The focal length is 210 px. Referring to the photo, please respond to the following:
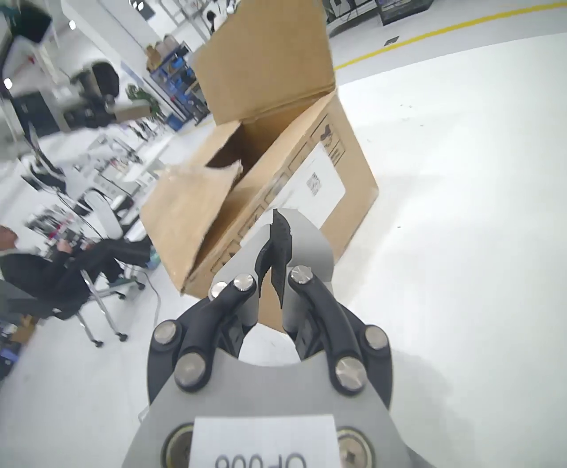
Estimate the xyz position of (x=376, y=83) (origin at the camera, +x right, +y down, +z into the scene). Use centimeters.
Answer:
(23.4, -32.4, 46.6)

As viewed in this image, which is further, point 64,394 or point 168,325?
point 64,394

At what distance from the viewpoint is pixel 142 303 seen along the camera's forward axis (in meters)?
1.80

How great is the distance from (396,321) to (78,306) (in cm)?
213.3

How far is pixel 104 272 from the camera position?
71.16 inches

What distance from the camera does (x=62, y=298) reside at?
1.44 meters

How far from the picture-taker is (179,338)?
0.07 m

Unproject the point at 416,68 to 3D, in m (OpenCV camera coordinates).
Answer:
(0.296, -0.324, 0.410)

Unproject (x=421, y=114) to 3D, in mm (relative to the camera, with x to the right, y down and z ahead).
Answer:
(244, -184, 336)

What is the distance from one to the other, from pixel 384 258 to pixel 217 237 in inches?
7.68

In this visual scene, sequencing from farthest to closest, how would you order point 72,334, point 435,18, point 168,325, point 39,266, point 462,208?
point 72,334 > point 435,18 > point 39,266 > point 462,208 > point 168,325

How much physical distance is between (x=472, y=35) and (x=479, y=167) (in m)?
1.97

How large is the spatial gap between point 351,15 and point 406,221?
3639 millimetres

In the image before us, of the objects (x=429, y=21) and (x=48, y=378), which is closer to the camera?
(x=429, y=21)

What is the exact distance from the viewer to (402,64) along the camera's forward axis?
1.54m

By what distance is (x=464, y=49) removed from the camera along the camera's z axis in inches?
48.61

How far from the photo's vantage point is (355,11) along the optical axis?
2500 millimetres

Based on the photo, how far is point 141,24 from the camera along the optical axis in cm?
442.9

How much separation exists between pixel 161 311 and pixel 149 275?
2.034ft

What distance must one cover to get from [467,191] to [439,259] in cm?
9.2

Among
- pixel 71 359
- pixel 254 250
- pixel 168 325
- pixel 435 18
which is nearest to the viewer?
pixel 168 325

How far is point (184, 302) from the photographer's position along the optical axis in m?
1.46

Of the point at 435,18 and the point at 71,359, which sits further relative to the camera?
the point at 71,359
